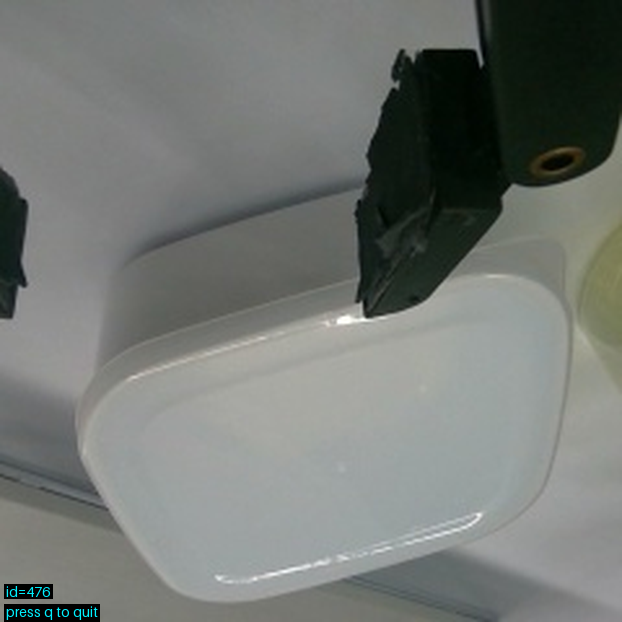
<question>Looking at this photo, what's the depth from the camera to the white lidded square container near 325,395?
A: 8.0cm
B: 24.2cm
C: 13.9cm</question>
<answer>C</answer>
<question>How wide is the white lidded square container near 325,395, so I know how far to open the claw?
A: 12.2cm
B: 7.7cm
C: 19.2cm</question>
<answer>A</answer>
